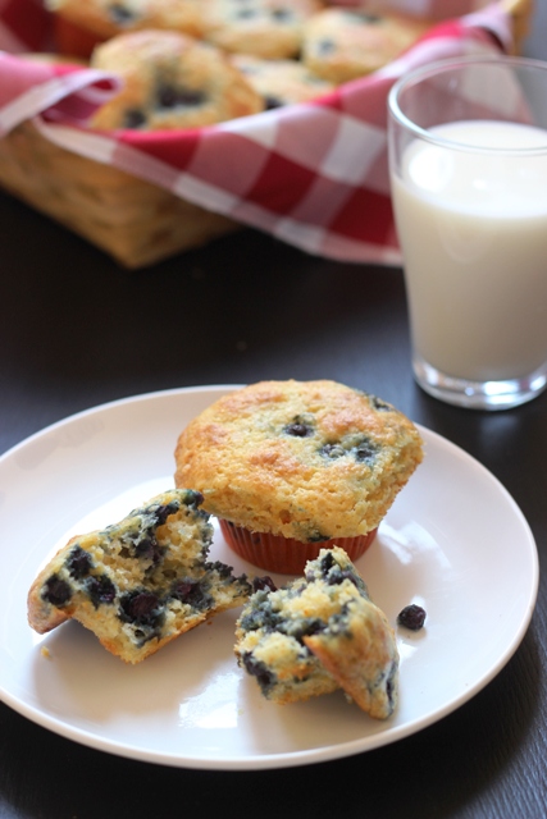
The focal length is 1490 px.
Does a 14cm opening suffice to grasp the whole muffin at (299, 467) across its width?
yes
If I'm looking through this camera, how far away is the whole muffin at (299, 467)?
49.7cm, roughly.
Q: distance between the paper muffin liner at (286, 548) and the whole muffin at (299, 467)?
Roughly 2.8cm.
